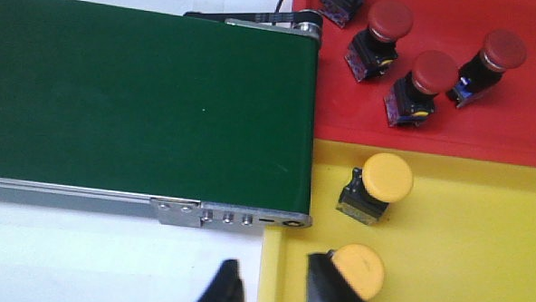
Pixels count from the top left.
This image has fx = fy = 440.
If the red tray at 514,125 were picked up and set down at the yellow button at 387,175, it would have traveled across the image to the left.
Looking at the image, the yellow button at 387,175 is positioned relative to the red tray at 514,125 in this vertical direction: down.
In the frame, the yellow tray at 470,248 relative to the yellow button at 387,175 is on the right.
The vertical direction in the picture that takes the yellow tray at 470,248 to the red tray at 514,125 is up.
